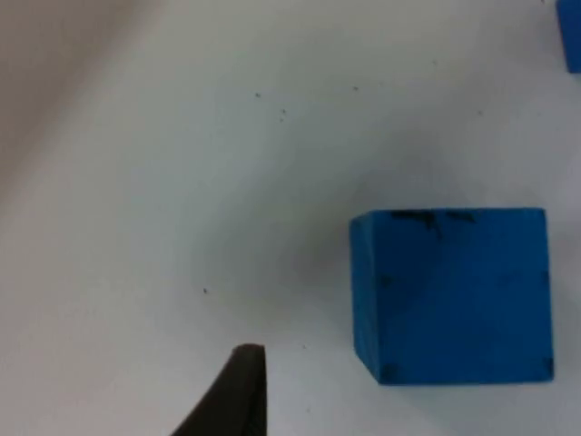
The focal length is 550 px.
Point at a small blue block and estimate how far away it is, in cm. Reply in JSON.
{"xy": [450, 282], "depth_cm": 15.3}
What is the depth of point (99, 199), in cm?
20.0
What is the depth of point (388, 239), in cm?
15.4
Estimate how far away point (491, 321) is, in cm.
15.3
